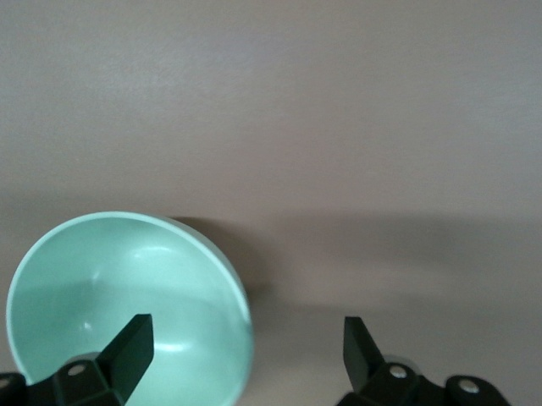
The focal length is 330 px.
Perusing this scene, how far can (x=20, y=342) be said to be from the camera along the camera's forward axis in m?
0.185

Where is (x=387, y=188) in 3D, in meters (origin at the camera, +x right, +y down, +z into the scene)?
(0.072, -0.010, 0.206)

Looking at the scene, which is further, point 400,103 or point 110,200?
point 110,200

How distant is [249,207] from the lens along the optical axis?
0.215 meters

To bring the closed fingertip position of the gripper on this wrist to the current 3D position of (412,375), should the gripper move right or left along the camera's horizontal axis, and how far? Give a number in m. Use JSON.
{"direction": "right", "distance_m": 0.054}

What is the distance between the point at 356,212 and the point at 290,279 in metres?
0.062

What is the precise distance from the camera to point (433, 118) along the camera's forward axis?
0.198m

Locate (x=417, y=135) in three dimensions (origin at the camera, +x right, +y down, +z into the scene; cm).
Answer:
(8.8, -4.2, 20.0)

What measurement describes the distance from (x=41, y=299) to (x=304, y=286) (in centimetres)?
16.1

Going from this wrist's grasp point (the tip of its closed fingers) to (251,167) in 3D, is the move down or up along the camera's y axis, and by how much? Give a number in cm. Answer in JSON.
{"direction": "up", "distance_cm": 8.4}

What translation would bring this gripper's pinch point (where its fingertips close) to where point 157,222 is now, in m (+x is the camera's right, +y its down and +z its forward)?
(-0.049, -0.050, 0.007)

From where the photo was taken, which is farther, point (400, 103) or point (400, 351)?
point (400, 351)

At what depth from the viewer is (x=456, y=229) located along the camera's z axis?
20.7 cm

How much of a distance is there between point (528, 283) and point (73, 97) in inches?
12.54

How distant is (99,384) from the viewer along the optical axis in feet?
0.323

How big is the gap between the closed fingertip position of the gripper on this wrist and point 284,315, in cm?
6.5

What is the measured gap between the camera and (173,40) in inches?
7.97

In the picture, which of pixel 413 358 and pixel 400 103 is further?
pixel 413 358

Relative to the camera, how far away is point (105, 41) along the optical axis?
206 millimetres

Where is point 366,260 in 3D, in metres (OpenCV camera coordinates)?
(0.061, 0.037, 0.214)

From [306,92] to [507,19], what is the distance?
0.398 feet

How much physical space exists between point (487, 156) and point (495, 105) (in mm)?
30

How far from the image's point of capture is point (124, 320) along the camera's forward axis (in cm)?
22.6

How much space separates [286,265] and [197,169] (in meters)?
0.086

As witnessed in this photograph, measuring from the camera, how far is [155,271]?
222mm
